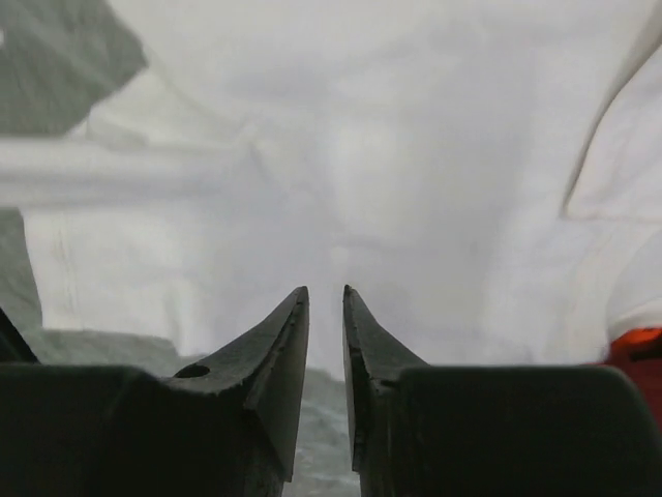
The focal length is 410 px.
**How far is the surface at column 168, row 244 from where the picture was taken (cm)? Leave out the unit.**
22.2

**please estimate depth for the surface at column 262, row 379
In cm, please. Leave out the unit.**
7.0

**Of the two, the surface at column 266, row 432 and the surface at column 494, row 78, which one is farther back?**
surface at column 494, row 78

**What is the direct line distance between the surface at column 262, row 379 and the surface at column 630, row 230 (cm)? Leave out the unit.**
24.3

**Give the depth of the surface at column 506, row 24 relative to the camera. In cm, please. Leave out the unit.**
17.0

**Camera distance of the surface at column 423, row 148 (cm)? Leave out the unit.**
20.0

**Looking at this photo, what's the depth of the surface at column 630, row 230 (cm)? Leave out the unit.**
23.0

